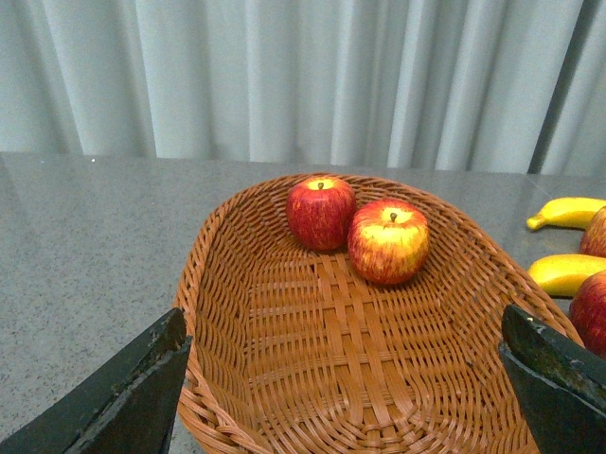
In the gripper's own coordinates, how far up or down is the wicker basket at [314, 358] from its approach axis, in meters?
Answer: 0.14 m down
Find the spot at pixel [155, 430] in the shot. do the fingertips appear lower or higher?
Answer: higher
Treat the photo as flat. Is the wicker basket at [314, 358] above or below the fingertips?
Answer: below
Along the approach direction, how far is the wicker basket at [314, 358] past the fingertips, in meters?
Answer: 0.11 m
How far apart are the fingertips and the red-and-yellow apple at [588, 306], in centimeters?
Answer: 27 cm
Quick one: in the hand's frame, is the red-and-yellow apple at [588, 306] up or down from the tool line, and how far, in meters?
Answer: 0.11 m down
